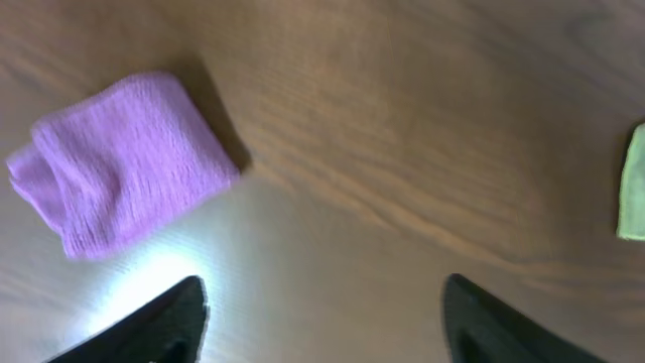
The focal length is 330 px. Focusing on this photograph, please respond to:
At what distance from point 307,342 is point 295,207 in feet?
0.436

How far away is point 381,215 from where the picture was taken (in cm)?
31.8

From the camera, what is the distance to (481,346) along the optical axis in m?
0.076

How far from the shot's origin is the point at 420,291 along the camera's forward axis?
1.067 feet

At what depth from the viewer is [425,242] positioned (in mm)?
323

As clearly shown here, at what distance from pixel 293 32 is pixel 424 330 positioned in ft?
1.040

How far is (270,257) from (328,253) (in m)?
0.055

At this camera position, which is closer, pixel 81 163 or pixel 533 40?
pixel 81 163

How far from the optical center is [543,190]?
332 millimetres

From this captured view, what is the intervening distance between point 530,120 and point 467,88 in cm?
7.5

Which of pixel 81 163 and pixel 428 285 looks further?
pixel 428 285

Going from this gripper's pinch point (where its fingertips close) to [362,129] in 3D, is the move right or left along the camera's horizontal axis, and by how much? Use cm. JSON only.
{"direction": "right", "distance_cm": 4.1}

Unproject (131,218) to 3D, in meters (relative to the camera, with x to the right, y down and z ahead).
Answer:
(-0.151, 0.031, 0.261)

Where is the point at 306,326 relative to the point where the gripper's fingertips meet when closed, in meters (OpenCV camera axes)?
(-0.012, 0.107, 0.222)

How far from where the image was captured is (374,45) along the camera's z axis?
310mm

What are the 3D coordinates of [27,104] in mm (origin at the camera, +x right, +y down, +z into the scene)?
(-257, -67, 285)

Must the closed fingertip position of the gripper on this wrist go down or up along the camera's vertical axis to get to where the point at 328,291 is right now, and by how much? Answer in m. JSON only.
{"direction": "down", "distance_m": 0.074}

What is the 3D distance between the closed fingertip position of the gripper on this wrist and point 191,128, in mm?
211

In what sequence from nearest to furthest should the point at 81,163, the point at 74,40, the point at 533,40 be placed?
the point at 81,163, the point at 74,40, the point at 533,40

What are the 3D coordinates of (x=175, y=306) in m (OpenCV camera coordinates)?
(-0.033, 0.029, 0.075)

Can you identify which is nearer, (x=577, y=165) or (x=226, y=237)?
(x=226, y=237)

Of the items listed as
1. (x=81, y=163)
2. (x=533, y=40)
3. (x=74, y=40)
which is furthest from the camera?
(x=533, y=40)

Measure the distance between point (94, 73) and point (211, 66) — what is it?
10.3cm

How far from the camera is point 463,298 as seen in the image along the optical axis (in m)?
0.081

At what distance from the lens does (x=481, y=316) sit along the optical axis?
0.072 metres

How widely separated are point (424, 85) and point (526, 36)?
0.116 meters

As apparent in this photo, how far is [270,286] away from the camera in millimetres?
312
